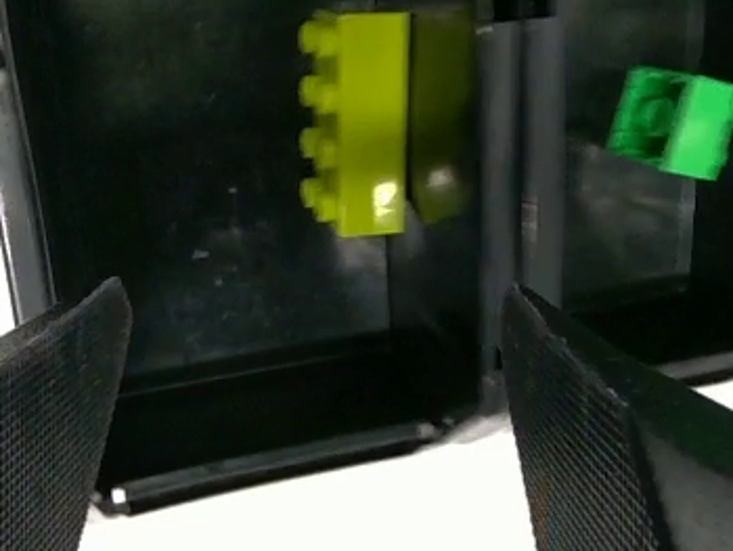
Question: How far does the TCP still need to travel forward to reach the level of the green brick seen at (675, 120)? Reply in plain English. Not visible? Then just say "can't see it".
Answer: In the gripper's forward direction, the gap from the tips to the green brick seen at (675, 120) measures 0.107 metres.

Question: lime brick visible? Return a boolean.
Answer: true

